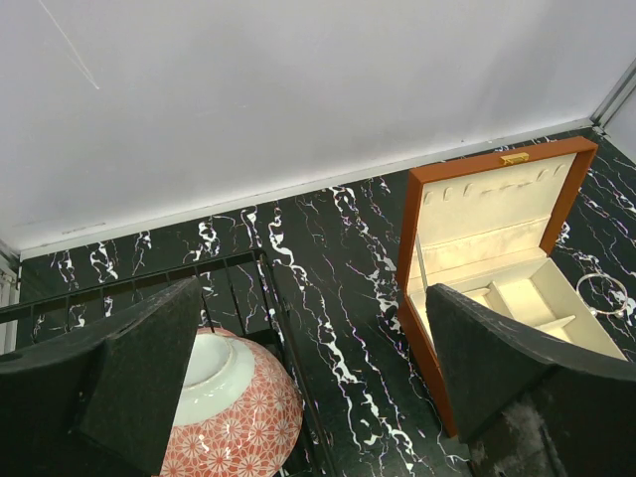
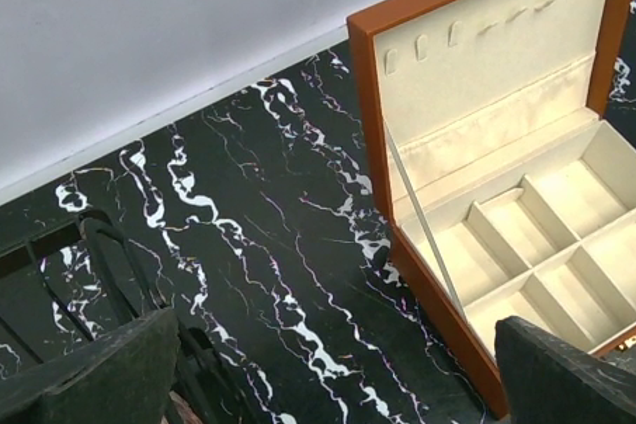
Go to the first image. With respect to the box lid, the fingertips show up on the left side of the frame.
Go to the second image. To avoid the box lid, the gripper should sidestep left.
